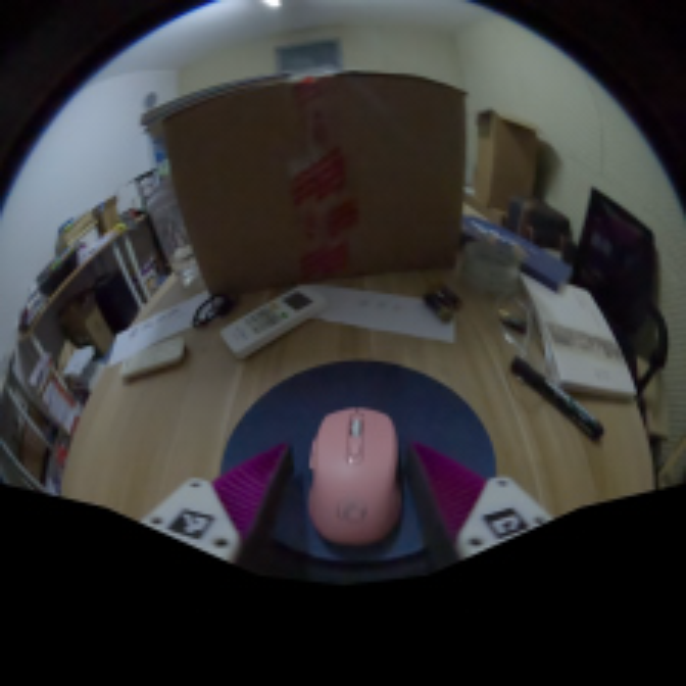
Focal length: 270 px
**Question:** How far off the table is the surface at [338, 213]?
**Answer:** Its height is 10.8 centimetres.

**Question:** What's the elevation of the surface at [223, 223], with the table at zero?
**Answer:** It's 12.3 centimetres up.

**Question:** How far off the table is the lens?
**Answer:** It's 20.9 centimetres up.

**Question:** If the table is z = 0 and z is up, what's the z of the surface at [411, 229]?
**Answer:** Its height is 7.5 centimetres.

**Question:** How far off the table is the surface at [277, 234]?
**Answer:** It's 9.0 centimetres up.

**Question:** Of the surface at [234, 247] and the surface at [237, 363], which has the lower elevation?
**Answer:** It's the surface at [237, 363].

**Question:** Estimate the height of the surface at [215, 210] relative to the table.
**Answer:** Its height is 14.6 centimetres.

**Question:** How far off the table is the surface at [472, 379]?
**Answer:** Its height is 0.0 centimetres.

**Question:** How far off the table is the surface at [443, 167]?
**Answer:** It's 17.1 centimetres up.

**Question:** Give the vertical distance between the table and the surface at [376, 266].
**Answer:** Its height is 1.7 centimetres.

